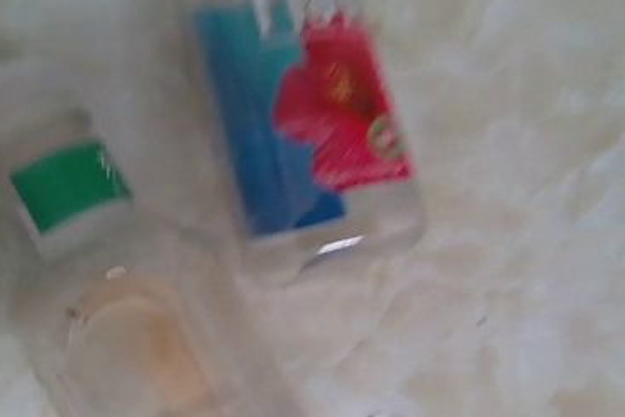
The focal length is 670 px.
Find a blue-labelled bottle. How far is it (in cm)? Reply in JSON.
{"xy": [297, 114], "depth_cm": 19.1}
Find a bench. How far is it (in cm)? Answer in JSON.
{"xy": [612, 234], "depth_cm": 28.3}
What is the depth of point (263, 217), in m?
0.21
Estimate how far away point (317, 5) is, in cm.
19.9
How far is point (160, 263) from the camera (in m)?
0.23
